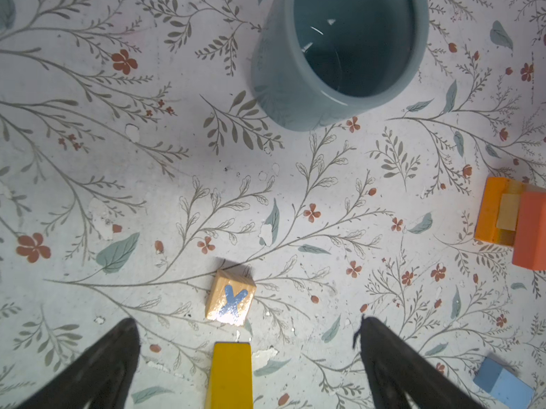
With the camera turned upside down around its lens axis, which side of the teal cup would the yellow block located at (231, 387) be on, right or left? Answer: right
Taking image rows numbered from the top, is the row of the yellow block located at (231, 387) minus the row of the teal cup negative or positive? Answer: positive
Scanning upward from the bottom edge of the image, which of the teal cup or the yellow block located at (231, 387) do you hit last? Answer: the teal cup
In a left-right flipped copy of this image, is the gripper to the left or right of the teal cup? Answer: right
